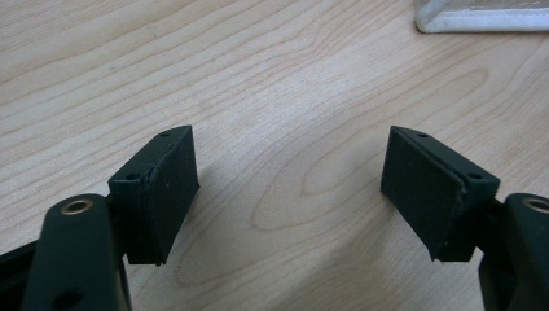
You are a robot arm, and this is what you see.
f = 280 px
How far into the scene is point (352, 101), counting from the camera? Measure in metres.
0.121 m.
Distance of point (47, 172) from the lens? Measure in metres.
0.104 m.
For this image, determine the depth of point (295, 105). Measure in metres.
0.120 m.
